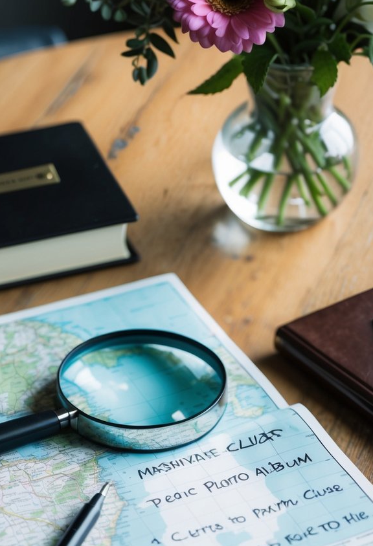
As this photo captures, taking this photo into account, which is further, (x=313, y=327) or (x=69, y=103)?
(x=69, y=103)

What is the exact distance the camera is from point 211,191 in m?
1.19

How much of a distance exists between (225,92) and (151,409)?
71 centimetres

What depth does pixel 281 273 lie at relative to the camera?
1.06 metres

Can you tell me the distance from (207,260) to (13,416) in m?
0.35

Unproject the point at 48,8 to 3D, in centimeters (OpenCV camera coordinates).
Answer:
(-56, -109, 353)

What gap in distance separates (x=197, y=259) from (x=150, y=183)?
175mm

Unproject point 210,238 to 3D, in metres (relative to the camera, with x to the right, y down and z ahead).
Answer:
(0.03, -0.04, 1.12)

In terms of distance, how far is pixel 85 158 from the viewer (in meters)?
1.13

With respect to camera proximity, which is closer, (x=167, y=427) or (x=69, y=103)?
(x=167, y=427)

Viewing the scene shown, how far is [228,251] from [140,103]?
1.23 feet

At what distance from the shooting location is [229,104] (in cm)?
135

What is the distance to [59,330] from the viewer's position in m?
0.93

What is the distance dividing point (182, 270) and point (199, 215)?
0.39 feet

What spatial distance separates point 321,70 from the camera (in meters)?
0.91

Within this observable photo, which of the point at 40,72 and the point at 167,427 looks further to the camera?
the point at 40,72

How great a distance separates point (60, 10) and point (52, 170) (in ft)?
8.54

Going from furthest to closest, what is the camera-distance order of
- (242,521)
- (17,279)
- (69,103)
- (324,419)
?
(69,103) → (17,279) → (324,419) → (242,521)

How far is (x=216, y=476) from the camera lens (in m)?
0.77

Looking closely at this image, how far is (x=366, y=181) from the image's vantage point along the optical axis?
1207mm

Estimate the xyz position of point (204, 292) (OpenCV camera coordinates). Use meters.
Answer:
(0.02, 0.02, 1.03)

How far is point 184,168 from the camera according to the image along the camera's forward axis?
4.04ft

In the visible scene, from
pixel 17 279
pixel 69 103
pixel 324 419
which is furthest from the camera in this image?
pixel 69 103
